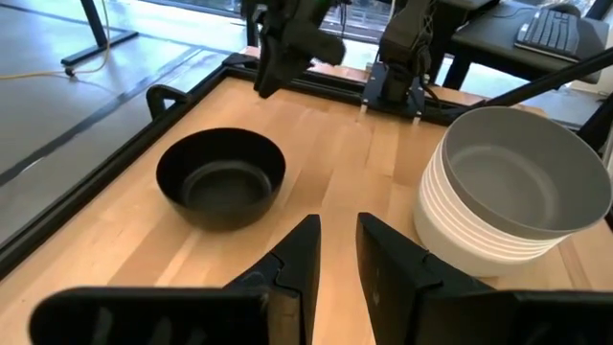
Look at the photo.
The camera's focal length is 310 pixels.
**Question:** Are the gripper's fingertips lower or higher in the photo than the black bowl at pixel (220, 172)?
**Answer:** In the photo, the gripper's fingertips appear lower than the black bowl at pixel (220, 172).

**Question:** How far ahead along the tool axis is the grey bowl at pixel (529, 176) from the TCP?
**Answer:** The forward distance from the fingertips along the tool axis to the grey bowl at pixel (529, 176) is 251 millimetres.

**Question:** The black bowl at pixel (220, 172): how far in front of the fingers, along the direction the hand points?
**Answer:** Looking down the gripper's axis, the fingertips are behind the black bowl at pixel (220, 172) by 334 millimetres.

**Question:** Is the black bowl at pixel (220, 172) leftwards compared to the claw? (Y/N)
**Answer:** Y

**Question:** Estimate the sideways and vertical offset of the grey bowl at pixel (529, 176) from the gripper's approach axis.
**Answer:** To center the grey bowl at pixel (529, 176) on the tool axis, the gripper moves 253 millimetres to the right and 72 millimetres down.

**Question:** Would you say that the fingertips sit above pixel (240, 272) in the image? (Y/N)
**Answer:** Y.

